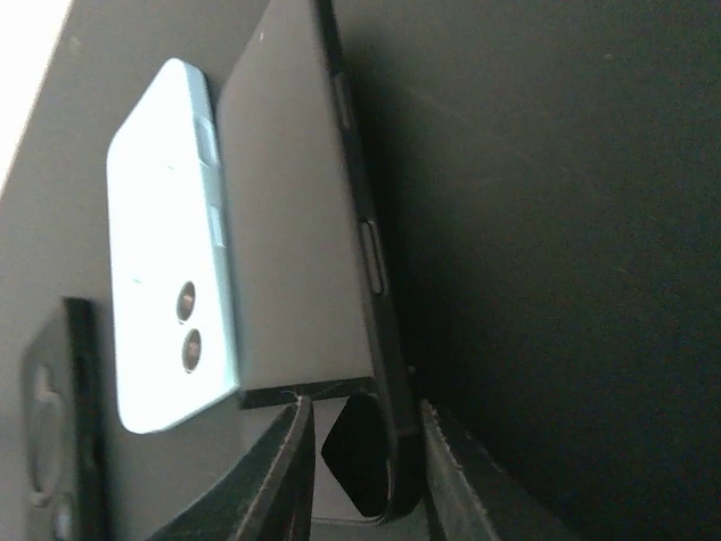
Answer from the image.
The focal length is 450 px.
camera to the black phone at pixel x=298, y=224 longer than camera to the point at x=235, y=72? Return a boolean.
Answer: False
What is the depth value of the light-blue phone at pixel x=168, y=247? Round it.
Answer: Depth: 17 cm.
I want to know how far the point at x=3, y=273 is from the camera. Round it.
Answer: Around 41 cm.
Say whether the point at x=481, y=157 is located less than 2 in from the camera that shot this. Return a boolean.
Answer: False
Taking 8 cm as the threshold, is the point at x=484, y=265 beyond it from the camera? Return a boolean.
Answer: True
